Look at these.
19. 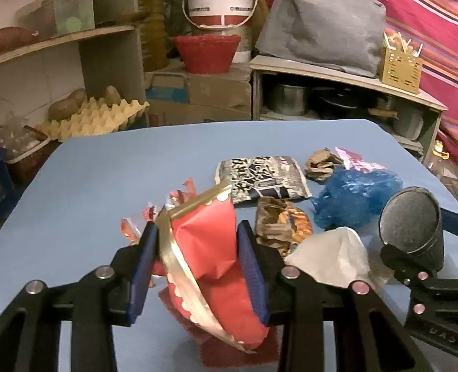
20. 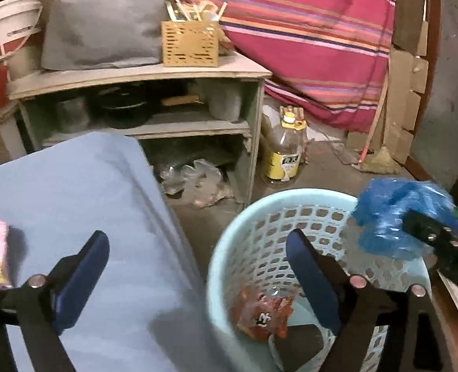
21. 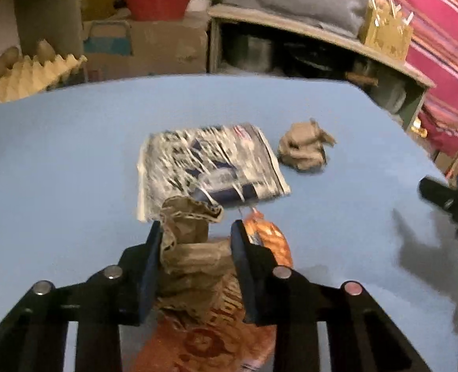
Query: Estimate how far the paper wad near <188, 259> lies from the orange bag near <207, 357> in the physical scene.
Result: 60 mm
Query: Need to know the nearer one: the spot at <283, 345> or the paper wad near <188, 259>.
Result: The spot at <283, 345>
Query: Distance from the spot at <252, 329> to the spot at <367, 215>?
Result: 151 mm
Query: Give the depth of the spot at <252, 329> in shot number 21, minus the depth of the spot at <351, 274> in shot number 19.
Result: -62 mm
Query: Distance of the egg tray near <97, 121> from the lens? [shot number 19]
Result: 605 mm
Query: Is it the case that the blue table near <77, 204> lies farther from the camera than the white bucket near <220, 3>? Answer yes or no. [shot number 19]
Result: No
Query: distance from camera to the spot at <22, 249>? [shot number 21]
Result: 128 mm
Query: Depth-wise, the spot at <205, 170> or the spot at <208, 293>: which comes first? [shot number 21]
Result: The spot at <208, 293>
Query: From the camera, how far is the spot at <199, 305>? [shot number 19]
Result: 100 mm
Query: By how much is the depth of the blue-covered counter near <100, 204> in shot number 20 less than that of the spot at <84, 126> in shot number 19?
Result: 300 mm
